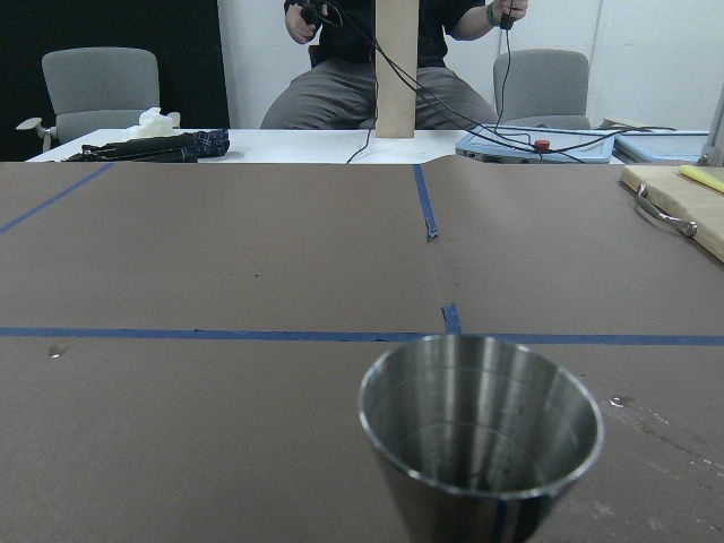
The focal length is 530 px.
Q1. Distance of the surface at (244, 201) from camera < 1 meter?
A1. Yes.

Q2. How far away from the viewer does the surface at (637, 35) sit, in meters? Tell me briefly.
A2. Looks like 2.36 meters.

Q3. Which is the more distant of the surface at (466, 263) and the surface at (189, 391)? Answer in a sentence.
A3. That would be the surface at (466, 263).

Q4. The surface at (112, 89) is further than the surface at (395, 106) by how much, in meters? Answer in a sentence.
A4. The surface at (112, 89) is 0.95 meters farther back.

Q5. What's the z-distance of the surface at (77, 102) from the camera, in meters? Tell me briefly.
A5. Somewhere near 2.17 meters.

